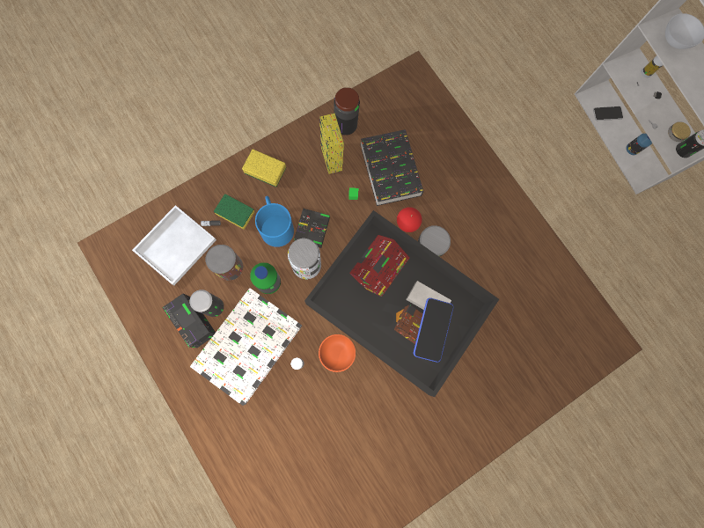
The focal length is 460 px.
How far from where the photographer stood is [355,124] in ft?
4.30

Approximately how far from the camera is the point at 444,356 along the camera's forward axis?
123.2 centimetres

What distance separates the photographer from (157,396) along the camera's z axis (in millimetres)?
2033

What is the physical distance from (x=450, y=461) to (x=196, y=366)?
68.6 centimetres

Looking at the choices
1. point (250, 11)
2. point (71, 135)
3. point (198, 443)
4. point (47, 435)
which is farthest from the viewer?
point (250, 11)

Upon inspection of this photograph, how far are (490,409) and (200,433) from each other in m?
0.74

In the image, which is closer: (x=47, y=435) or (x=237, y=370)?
(x=237, y=370)

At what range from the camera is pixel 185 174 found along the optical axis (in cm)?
224.9

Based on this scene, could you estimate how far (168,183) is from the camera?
7.335 ft

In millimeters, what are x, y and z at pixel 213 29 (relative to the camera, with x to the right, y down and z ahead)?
(-721, -1220, 2419)

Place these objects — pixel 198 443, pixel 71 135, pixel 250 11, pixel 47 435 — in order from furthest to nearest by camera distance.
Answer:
pixel 250 11 → pixel 71 135 → pixel 47 435 → pixel 198 443

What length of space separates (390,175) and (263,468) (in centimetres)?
83.6

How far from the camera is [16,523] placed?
1.91m

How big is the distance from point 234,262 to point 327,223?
279 mm

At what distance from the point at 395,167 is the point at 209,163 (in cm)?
128.1

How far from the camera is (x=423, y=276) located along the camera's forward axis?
127.4cm

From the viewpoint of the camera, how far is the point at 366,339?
123.2 cm

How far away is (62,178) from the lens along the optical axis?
2.22 m

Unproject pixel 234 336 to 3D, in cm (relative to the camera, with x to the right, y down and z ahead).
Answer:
(-30.2, 18.6, 119.4)

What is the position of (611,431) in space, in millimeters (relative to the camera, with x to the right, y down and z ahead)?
(1163, 752, 2087)

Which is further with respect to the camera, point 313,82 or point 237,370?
point 313,82

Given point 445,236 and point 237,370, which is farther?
point 445,236

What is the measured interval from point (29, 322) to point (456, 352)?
192.1 centimetres
